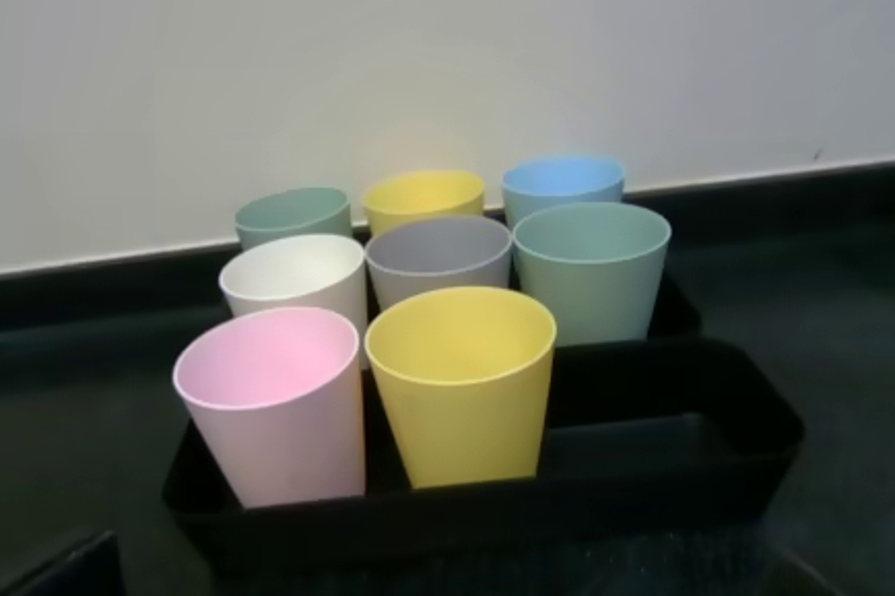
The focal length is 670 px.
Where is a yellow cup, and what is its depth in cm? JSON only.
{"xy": [456, 343], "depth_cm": 29.3}
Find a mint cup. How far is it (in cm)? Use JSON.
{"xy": [594, 271], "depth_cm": 30.2}
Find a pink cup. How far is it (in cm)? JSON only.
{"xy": [264, 380], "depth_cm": 30.0}
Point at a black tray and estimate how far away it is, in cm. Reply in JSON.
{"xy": [673, 436], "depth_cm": 32.0}
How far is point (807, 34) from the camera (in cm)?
42.2
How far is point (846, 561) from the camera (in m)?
0.255
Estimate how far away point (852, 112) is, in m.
0.447
